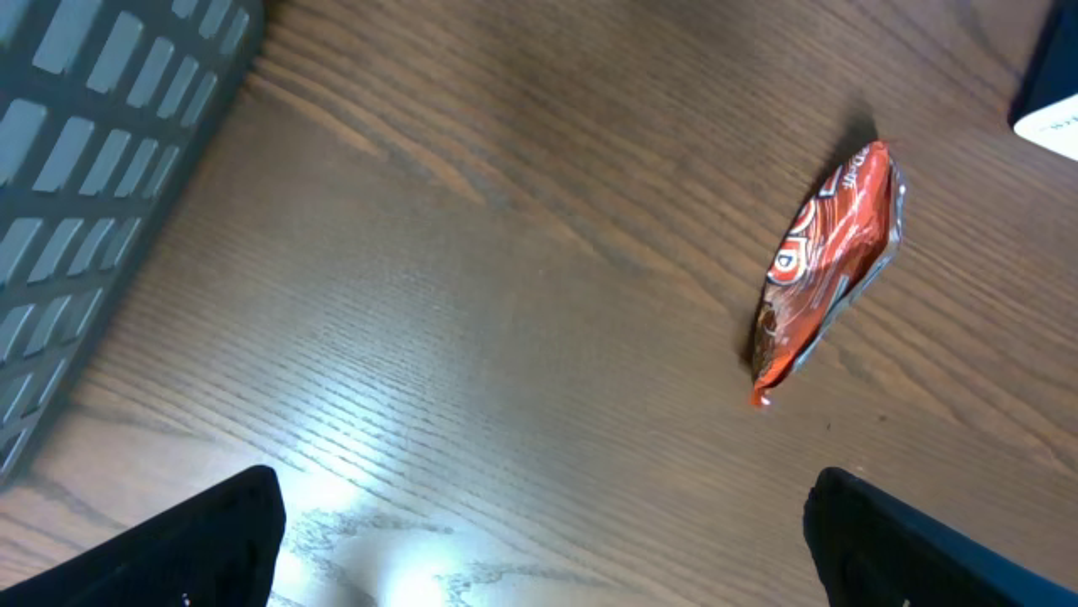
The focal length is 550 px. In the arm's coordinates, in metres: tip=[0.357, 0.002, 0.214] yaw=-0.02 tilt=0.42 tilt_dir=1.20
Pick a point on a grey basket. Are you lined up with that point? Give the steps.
Grey basket: pixel (122, 68)
Spot straight below the gripper: (482, 337)
Gap right in the image ≈ -0.125 m
Gap up in the image ≈ 0.106 m
Image right, in the arm's axes = (cos(yaw), sin(yaw)) = (cos(-0.02), sin(-0.02)) = (1.000, -0.020)
Image up, in the arm's axes = (-sin(yaw), cos(yaw)) = (0.020, 1.000)
Move = gap right × image right + gap up × image up = -0.125 × (1.000, -0.020) + 0.106 × (0.020, 1.000) = (-0.123, 0.108) m
Target = tip + move = (0.357, 0.002) + (-0.123, 0.108) = (0.234, 0.110) m
Length of the move = √((-0.123)² + 0.108²) = 0.164 m
Lined up (within 0.02 m)? 0.164 ≥ 0.02, so no
